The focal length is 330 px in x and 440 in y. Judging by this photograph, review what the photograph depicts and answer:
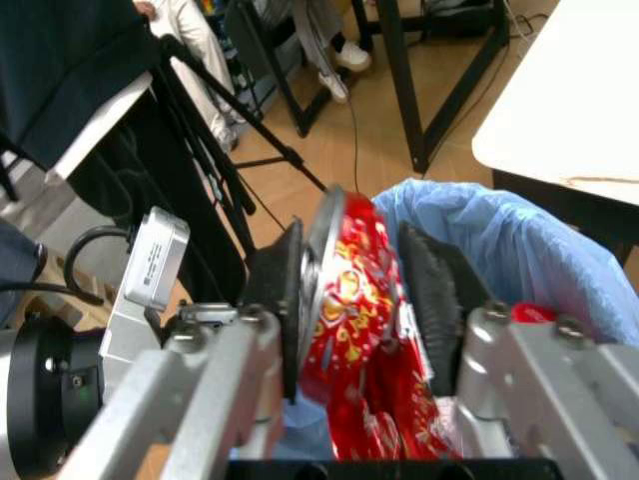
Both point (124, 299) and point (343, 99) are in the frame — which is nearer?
point (124, 299)

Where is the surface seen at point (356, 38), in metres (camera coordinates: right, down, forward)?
(0.268, -1.045, 2.215)

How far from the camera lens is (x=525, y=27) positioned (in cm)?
162.0

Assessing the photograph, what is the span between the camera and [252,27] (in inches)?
67.89

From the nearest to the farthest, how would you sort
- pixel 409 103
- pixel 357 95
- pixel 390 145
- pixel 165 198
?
pixel 165 198 < pixel 409 103 < pixel 390 145 < pixel 357 95

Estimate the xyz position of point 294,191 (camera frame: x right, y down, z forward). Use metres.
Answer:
(-0.131, -0.207, 1.787)

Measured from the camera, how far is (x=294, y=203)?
1734 mm

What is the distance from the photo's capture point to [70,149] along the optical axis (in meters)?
0.594

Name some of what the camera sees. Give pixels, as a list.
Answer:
- red wrapper [349,300]

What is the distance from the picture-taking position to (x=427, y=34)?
1.867m

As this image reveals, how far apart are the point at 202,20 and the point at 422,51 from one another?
1.458 m

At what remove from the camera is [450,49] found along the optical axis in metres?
1.777

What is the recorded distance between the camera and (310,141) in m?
1.989

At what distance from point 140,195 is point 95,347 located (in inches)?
19.79

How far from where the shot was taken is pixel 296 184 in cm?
180.5

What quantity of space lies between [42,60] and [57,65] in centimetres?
1.9

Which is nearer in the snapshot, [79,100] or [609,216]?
[609,216]

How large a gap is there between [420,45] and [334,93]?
0.553 meters
